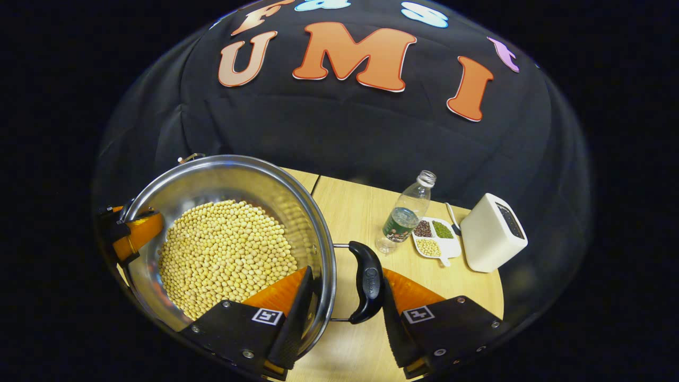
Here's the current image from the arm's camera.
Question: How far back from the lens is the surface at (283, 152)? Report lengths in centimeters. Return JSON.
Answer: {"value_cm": 61.2}

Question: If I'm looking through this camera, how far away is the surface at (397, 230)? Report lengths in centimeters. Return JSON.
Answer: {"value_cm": 31.5}

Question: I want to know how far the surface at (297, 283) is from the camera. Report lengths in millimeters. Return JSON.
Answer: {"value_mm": 106}

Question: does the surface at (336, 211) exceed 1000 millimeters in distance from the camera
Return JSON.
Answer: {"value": false}

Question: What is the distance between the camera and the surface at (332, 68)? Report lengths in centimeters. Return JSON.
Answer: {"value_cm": 38.9}

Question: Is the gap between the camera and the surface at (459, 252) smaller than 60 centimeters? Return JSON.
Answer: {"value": true}

